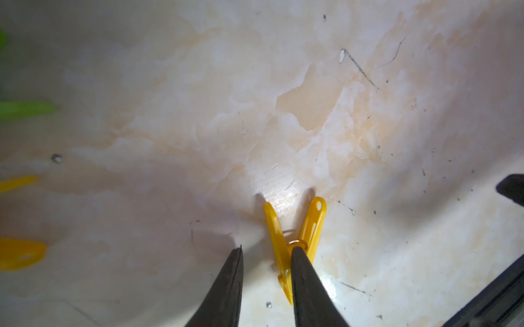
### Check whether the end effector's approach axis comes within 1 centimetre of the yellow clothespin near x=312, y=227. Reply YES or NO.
NO.

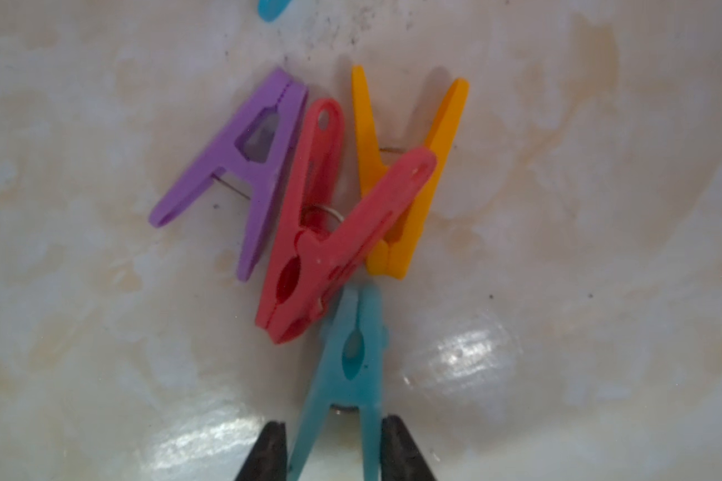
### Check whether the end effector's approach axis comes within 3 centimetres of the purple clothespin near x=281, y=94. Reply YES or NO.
NO.

